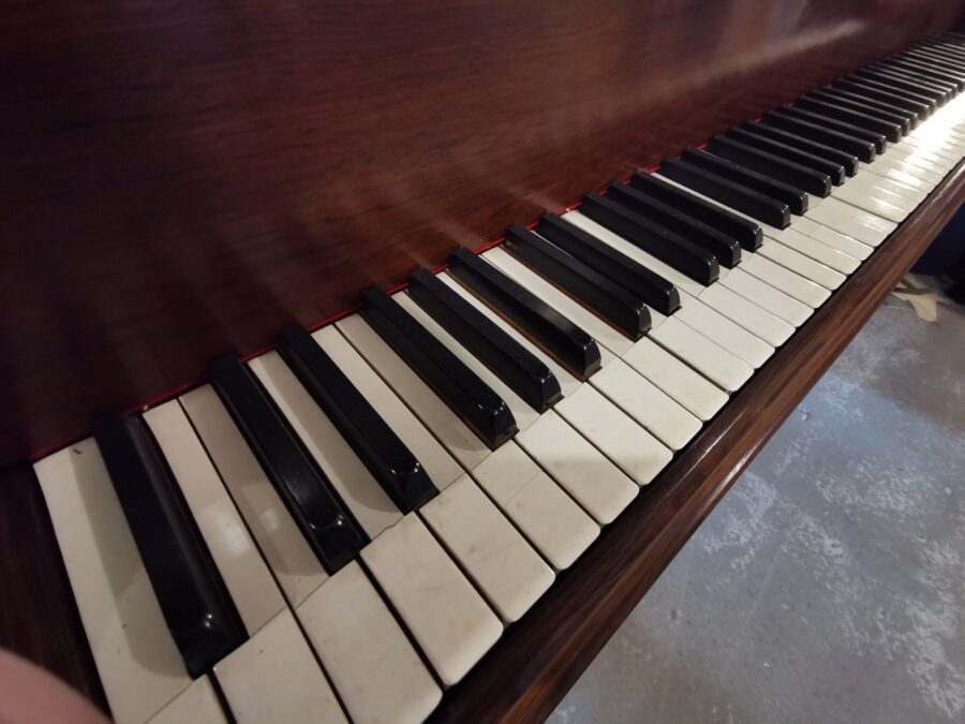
<question>How far off is the white piano key at pixel (217, 518) from whoever took this picture?</question>
<answer>185 mm</answer>
